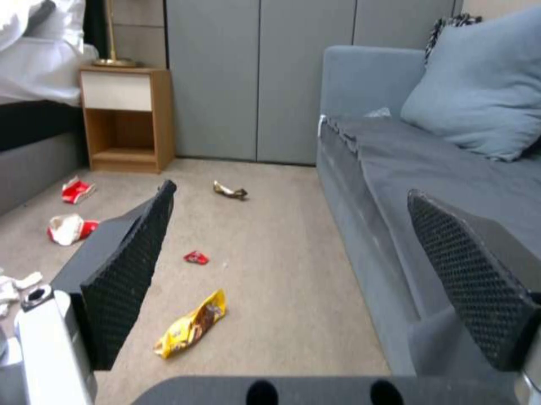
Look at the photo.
<question>I want to know how far point (445, 338) is from the camera. Measure in mm. Roughly is fine.</question>
<answer>339</answer>
<question>farther from camera: point (111, 41) than point (473, 162)? Reply YES or NO.</question>
<answer>YES</answer>
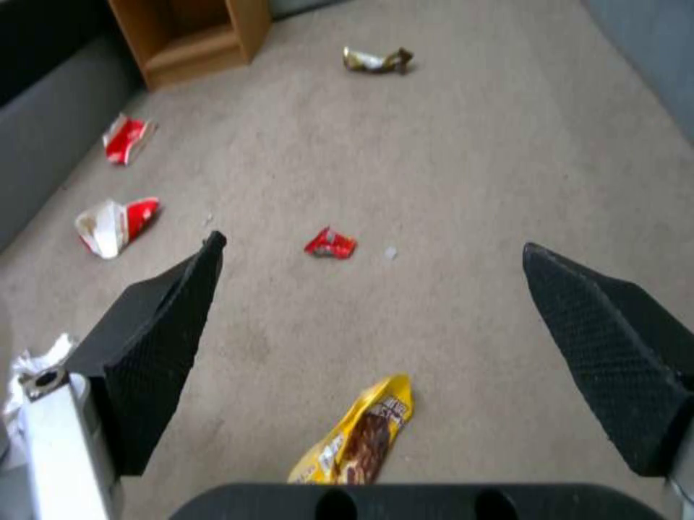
<question>I want to know how far point (363, 456) is from the camera. Measure in mm. Roughly is fine.</question>
<answer>346</answer>
<question>farther from camera: point (340, 203) than point (510, 361)? Reply YES or NO.</question>
<answer>YES</answer>
